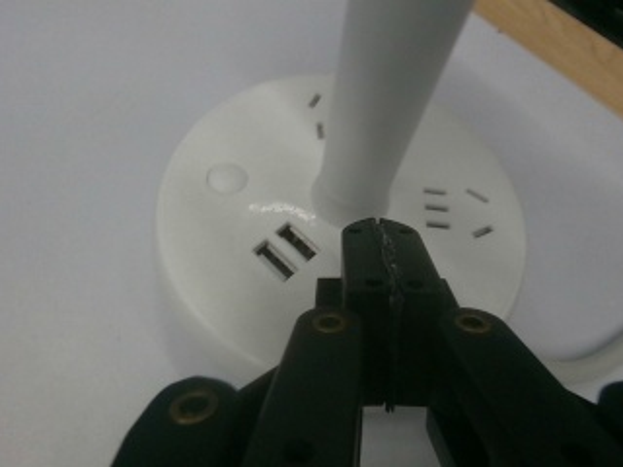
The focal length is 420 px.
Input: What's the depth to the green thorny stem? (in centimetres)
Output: No green thorny stem in view, so I can't say.
